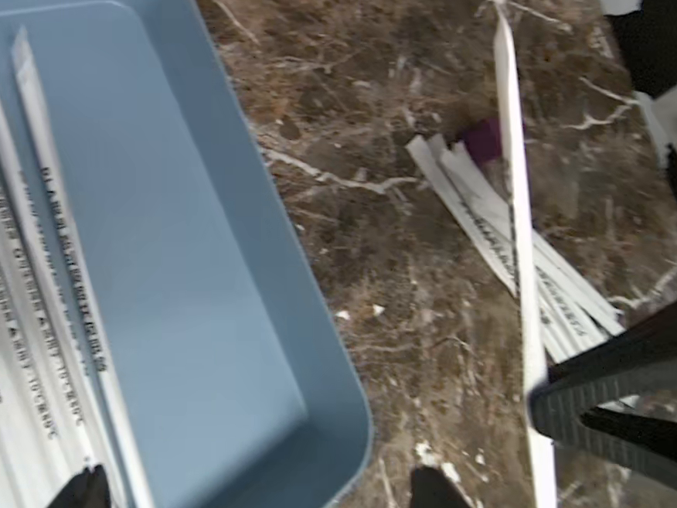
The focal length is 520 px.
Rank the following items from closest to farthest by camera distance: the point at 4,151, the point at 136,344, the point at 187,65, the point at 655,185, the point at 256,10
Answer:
the point at 4,151 → the point at 136,344 → the point at 187,65 → the point at 256,10 → the point at 655,185

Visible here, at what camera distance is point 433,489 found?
9.4cm

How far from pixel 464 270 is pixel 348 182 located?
112mm

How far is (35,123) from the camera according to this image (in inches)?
8.52

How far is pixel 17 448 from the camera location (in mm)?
194

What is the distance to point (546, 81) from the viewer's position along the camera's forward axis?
54.7 centimetres

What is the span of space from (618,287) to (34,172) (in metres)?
0.501

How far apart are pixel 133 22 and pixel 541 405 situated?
0.261 meters

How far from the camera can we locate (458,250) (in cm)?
40.4

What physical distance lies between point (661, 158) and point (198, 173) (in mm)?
589

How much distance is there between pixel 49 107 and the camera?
0.230 m

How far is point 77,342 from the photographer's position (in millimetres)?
218

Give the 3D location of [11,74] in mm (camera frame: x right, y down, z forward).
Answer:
(-157, -81, 221)

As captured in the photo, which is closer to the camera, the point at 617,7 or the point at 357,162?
the point at 357,162

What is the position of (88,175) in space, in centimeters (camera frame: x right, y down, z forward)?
(-12.3, -3.6, 23.7)

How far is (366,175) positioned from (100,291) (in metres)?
0.196

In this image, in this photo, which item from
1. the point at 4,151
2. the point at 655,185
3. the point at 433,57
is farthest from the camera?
the point at 655,185

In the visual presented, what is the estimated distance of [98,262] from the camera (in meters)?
0.232

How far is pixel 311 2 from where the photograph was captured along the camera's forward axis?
1.198 ft

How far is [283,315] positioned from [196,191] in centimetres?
7.8

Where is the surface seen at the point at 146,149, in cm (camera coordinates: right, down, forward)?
(-10.2, -5.2, 25.9)

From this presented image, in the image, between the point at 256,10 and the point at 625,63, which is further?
the point at 625,63
